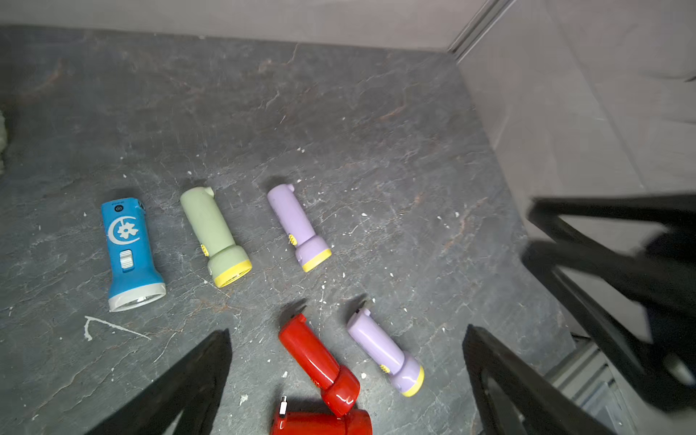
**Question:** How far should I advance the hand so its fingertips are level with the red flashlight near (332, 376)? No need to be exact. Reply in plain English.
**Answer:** I'd say 0.12 metres.

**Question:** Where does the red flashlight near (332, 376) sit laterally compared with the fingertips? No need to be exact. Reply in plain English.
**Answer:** Around 0.02 metres to the left.

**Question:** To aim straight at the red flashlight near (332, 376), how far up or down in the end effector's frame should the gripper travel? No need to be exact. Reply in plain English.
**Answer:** 0.22 metres down relative to the gripper axis.

